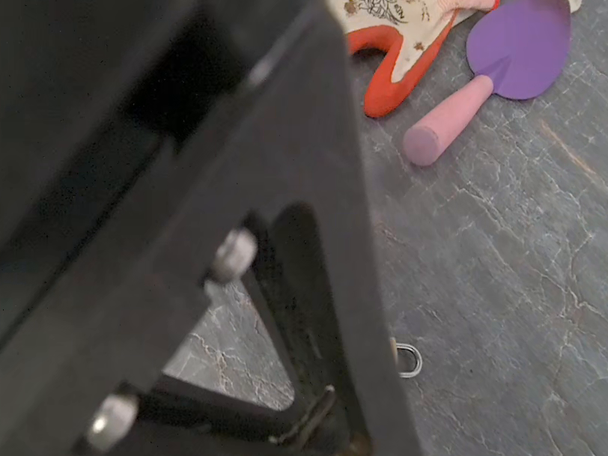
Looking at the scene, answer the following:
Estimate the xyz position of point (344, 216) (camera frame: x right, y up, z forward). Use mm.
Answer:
(4, 1, 63)

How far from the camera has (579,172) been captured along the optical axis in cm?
42.1

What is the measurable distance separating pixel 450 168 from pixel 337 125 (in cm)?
34.8

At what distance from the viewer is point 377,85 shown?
37.9 centimetres

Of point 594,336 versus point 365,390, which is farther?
point 594,336

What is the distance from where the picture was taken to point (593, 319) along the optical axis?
1.219 ft

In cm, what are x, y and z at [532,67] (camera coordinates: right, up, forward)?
(17.1, 11.3, 43.9)

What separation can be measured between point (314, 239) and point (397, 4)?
1.269 feet

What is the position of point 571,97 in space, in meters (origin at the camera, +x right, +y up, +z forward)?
(0.205, 0.092, 0.451)

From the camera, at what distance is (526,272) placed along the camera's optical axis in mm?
372

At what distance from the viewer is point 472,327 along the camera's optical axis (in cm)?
34.3

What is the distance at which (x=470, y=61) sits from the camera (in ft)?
1.412

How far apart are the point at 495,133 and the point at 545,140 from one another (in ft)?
0.135

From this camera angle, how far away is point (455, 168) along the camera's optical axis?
0.390 meters

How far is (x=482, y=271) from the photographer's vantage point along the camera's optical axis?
362 millimetres

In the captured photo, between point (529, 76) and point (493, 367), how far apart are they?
8.71 inches

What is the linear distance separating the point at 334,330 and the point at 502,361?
11.87 inches

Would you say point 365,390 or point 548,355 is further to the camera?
point 548,355

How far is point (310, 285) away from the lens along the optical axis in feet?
0.228

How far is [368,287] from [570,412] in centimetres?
32.7
